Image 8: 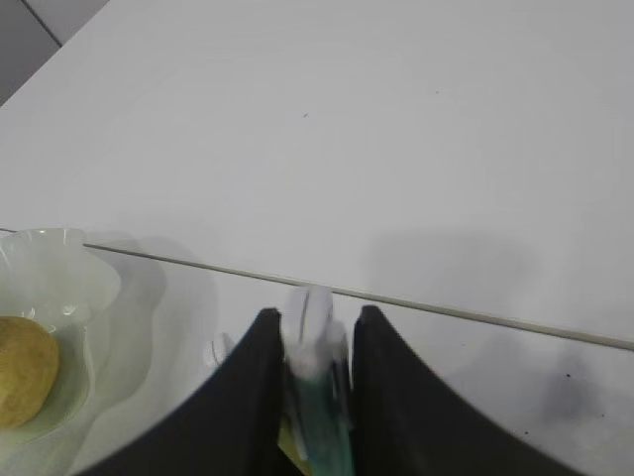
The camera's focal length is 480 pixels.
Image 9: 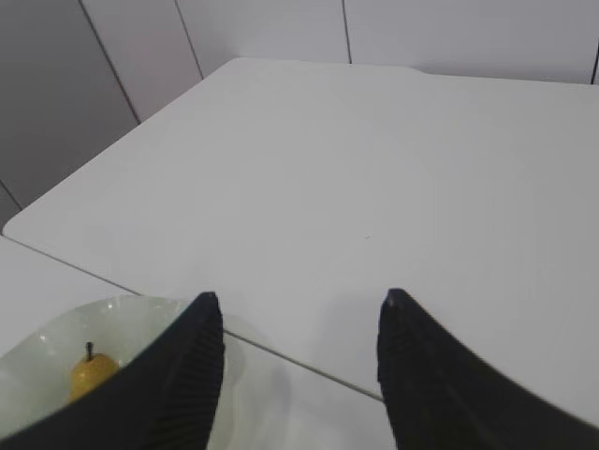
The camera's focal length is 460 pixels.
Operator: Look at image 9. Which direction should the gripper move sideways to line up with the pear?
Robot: left
